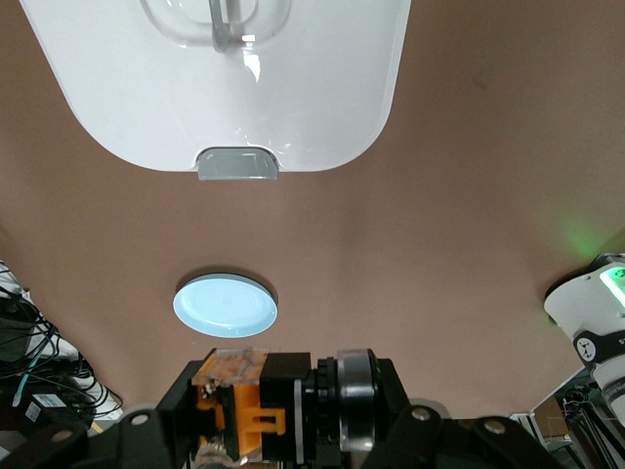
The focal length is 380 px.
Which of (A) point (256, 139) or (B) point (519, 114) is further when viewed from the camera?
(B) point (519, 114)

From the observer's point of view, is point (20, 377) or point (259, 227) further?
point (20, 377)

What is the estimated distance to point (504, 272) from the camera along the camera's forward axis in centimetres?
66.6

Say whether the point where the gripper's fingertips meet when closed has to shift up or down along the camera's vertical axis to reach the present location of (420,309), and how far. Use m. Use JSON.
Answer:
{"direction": "down", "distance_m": 0.084}

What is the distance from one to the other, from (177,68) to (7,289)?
640 mm

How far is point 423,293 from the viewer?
703 millimetres

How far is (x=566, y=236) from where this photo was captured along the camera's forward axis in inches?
23.93

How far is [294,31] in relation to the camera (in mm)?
241

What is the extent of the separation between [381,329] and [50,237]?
0.615 m

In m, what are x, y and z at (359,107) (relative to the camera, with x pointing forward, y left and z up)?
(0.280, -0.034, 0.095)

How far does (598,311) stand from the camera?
0.634 metres

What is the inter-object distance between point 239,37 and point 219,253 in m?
0.412

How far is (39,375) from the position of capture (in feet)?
2.706

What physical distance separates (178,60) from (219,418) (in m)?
0.226

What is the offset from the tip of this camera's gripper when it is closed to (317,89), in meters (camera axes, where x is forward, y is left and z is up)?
(0.105, -0.013, 0.164)

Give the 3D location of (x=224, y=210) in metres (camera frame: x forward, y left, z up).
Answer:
(0.545, 0.130, 0.037)

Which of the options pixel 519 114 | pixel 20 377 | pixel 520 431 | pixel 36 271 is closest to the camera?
pixel 520 431

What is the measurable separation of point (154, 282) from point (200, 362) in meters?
0.561

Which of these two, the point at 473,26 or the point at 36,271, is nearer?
the point at 473,26

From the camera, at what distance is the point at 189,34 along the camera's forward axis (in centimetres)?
24.1

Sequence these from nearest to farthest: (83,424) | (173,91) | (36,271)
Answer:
(173,91)
(36,271)
(83,424)

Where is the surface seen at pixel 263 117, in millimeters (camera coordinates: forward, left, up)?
(281, 38, 88)

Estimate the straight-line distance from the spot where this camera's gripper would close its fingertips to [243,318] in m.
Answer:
0.596

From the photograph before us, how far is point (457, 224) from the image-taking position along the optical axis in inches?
22.84

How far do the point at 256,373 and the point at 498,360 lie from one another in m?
0.942

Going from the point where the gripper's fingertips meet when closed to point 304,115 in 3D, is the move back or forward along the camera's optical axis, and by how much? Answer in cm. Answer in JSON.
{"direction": "forward", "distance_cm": 11.8}

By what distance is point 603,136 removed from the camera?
0.478 meters
